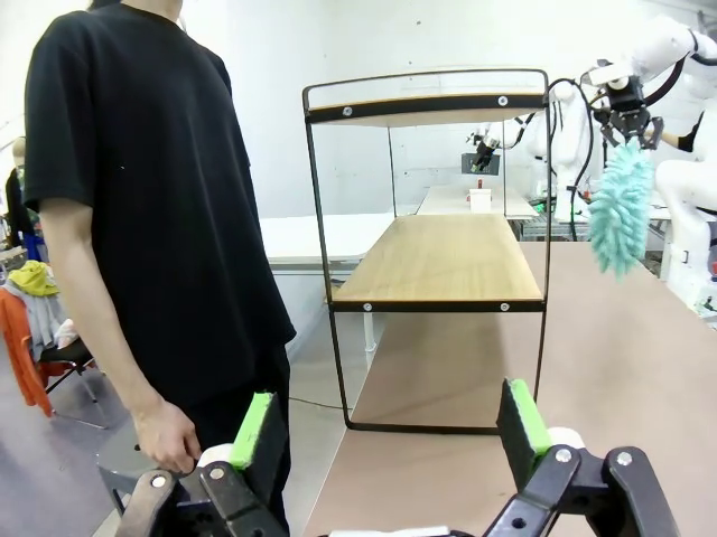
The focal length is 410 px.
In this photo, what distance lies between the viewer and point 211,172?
54.7cm

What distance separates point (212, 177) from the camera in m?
0.549

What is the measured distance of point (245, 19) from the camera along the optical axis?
1852 mm

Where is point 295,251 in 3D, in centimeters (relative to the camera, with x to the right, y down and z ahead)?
(-19.5, -7.1, 122.4)

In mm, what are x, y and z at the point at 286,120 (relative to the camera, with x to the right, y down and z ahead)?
(-476, -1005, 2486)

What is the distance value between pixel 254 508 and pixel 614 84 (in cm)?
77.2

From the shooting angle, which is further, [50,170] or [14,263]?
[14,263]

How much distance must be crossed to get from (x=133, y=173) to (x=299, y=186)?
7.626 ft

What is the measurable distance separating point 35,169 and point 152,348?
263 millimetres

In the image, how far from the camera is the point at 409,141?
3.362 meters

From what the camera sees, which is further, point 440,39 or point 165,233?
point 440,39

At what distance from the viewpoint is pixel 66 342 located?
160.3 cm

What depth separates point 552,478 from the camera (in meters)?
0.079

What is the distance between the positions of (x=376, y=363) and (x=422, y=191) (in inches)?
121.33

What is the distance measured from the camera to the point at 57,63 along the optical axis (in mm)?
317

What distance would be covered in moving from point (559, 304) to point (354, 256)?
0.590 meters

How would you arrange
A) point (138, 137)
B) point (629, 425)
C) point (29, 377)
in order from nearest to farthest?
point (629, 425) → point (138, 137) → point (29, 377)

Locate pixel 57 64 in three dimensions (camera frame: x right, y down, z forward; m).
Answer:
(-0.338, -0.236, 0.318)

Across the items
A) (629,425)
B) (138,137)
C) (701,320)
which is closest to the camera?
(629,425)

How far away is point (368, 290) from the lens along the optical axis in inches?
15.76

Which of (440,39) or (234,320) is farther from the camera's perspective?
(440,39)

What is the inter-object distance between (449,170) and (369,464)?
10.723 ft

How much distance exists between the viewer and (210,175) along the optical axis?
21.39 inches
